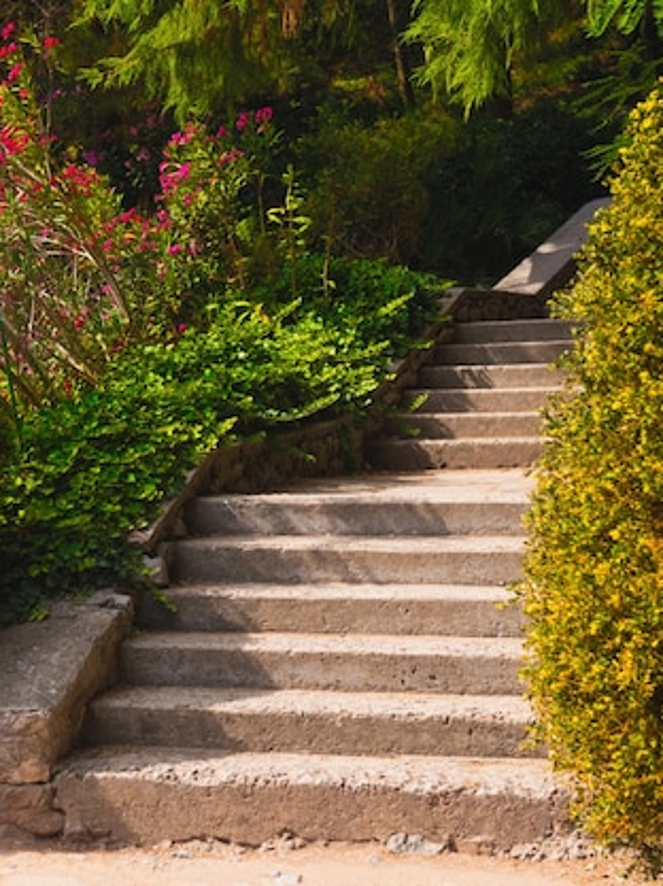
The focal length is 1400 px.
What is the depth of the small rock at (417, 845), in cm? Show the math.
Endpoints: (385, 842), (448, 846)
Real size ~ 20.2 cm
Apparent size = sqrt((448 - 385)**2 + (846 - 842)**2) = 63 px
Distance = focal length * real size / apparent size = 1400 * 20.2 / 63 = 448.9 cm
